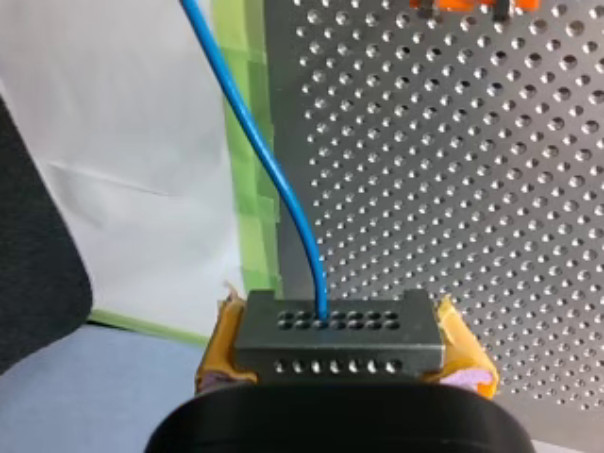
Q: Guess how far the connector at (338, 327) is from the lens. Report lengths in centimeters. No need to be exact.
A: about 12 cm
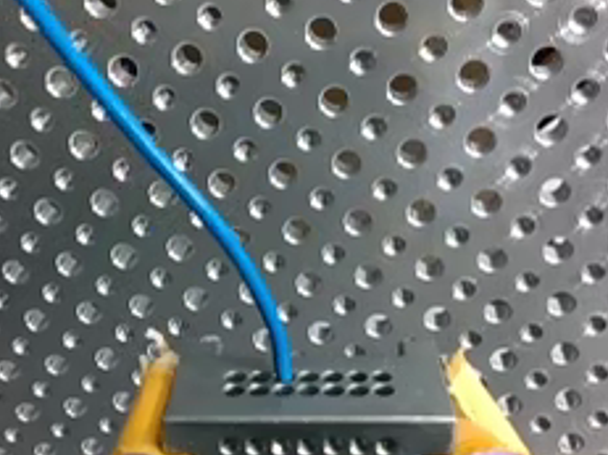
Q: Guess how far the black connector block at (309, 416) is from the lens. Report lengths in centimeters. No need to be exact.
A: about 11 cm
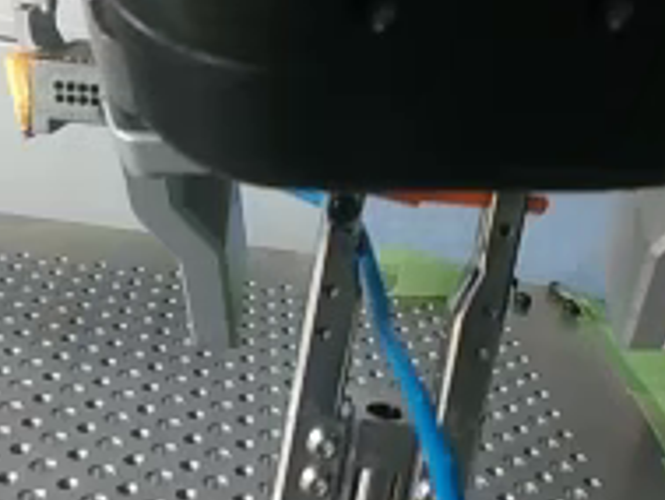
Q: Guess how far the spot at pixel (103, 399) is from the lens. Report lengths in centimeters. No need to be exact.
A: about 43 cm
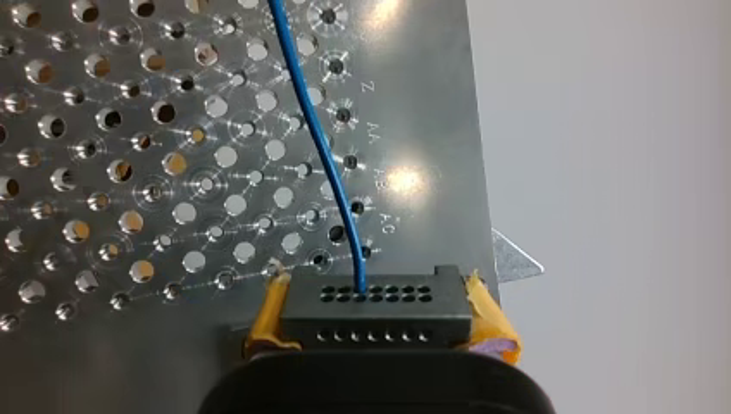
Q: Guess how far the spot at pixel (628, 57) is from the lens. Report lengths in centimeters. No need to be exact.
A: about 29 cm
